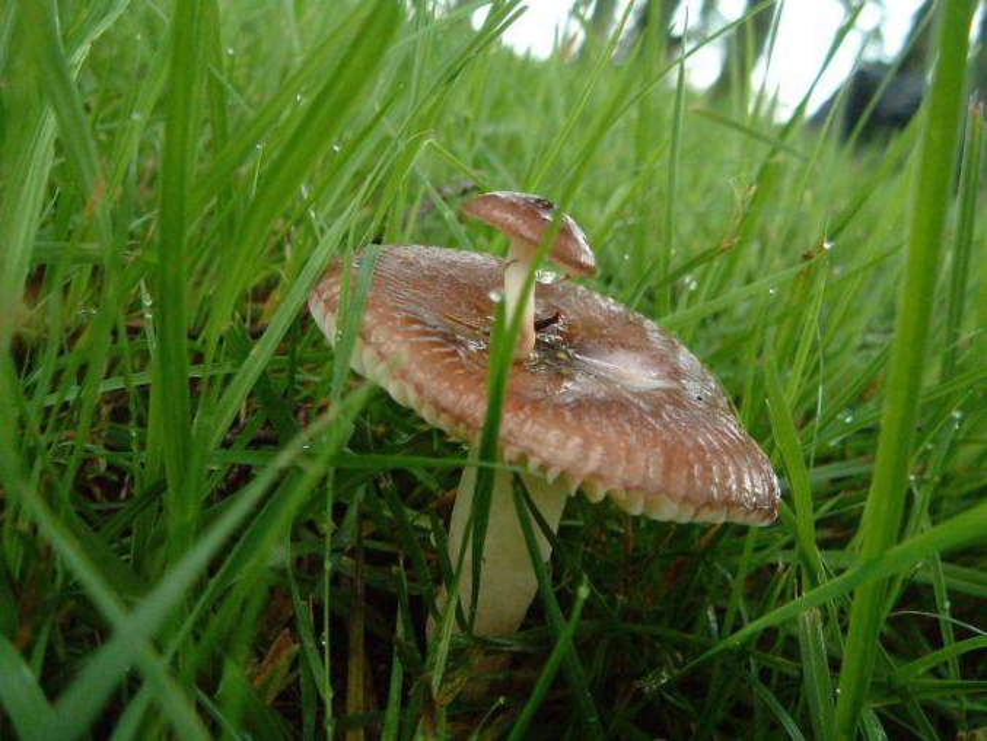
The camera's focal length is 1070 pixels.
Input: What is the maximum extent of the large mushroom cap @ (563, 391)?
A: 12.3 inches
B: 2.9 inches
C: 25.4 inches
D: 6.0 inches
Output: B
Input: What's the minimum gripper opening that fits around the mushroom stem @ (503, 550)?
Output: 0.7 inches
Input: I'd like the distance from the camera to the mushroom stem @ (503, 550).
A: 7.1 inches
B: 12.0 inches
C: 4.2 inches
D: 2.5 inches
Output: A
